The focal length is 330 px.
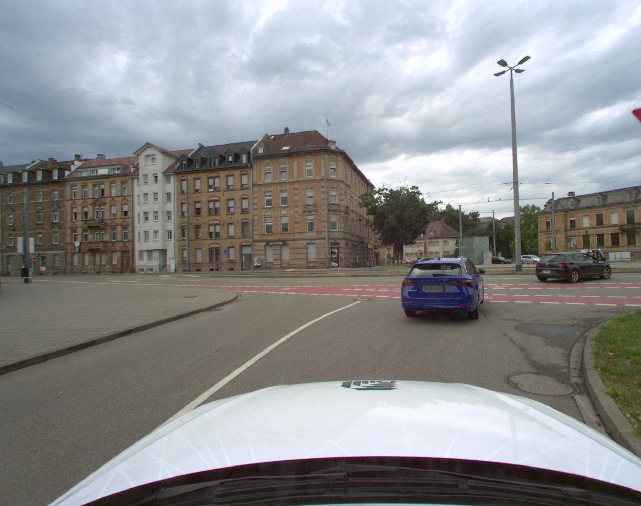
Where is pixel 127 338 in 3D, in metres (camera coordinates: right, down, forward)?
(-4.07, 1.81, 7.79)

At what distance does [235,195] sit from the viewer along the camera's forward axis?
48.1 metres

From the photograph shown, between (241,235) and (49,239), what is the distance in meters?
33.8

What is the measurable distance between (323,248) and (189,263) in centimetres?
2013

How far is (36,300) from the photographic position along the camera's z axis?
53.2 feet

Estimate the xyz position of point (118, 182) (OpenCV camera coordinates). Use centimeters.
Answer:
(-2996, -1042, 5486)

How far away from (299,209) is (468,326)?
129ft

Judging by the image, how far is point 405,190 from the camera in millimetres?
40763

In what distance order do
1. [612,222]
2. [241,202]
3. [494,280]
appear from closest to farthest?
[494,280] → [241,202] → [612,222]

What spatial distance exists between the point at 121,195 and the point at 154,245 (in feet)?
33.0

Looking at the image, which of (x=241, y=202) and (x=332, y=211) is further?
(x=241, y=202)

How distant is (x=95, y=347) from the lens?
707cm

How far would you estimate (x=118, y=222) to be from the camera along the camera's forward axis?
180ft

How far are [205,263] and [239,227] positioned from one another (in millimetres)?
7163

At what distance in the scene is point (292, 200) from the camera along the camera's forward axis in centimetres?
4528

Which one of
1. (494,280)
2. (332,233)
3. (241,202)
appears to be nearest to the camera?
(494,280)

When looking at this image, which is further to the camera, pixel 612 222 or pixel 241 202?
pixel 612 222

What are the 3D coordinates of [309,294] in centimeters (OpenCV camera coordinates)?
(-41, 178, 1478)

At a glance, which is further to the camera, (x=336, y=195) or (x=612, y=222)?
(x=612, y=222)

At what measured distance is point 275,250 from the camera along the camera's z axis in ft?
151

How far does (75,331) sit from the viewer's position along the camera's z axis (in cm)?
814

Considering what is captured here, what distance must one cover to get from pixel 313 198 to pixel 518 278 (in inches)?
1213

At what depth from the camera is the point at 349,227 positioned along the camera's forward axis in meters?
47.7
